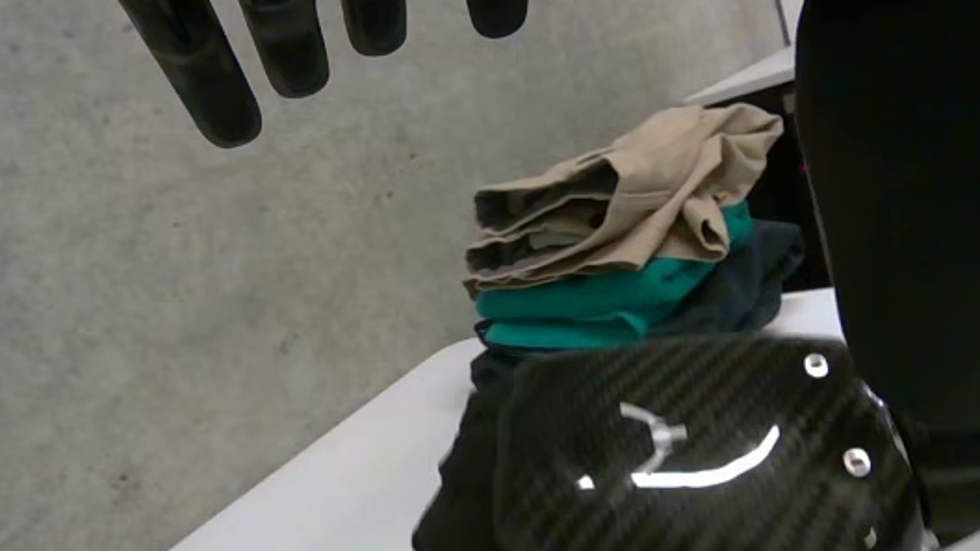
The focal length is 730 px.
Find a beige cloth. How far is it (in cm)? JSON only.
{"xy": [639, 199], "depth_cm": 51.2}
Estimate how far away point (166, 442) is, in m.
0.66
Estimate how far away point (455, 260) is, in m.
1.01
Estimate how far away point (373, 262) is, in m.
0.89
